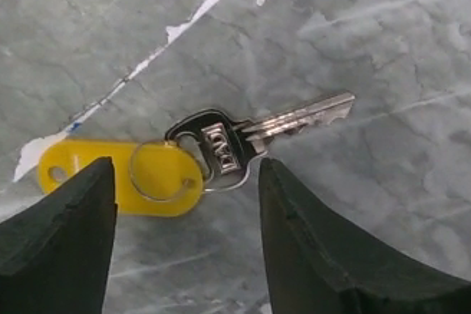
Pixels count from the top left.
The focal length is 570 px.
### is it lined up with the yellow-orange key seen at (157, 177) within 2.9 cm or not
Yes

